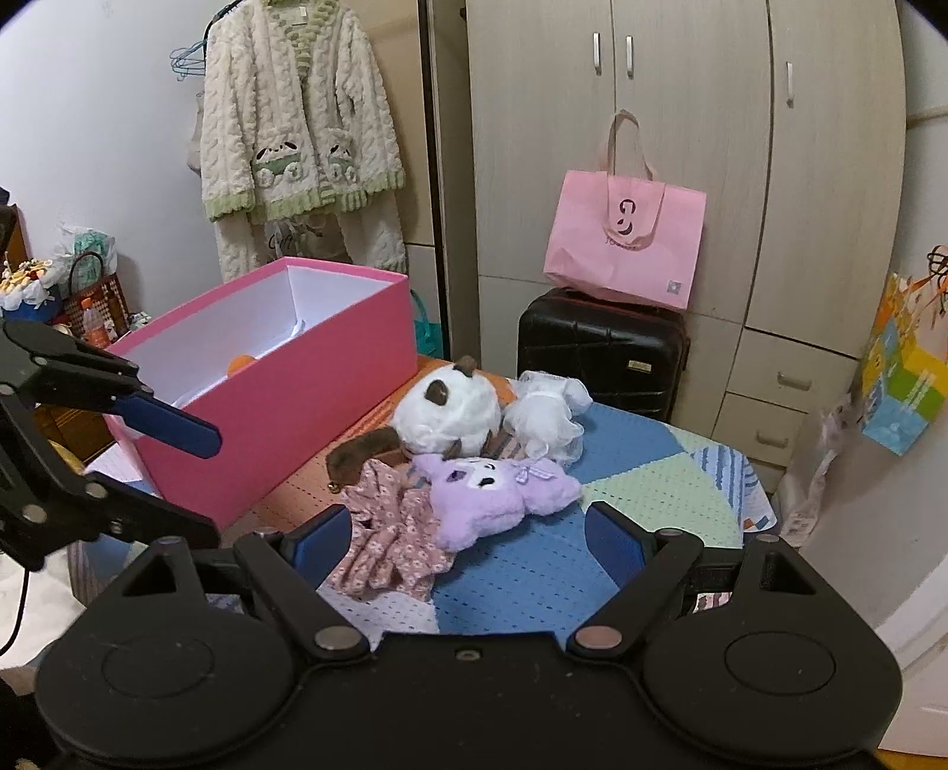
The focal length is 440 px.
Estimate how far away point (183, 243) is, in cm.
128.8
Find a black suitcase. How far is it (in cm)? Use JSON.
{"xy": [627, 354], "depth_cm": 84.3}
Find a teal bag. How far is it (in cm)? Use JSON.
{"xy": [429, 340], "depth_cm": 119.3}
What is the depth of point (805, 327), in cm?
81.1
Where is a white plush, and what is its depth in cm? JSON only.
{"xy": [426, 426], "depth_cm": 32.1}
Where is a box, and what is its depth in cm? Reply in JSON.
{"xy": [327, 330], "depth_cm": 34.0}
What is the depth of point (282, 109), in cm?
81.4
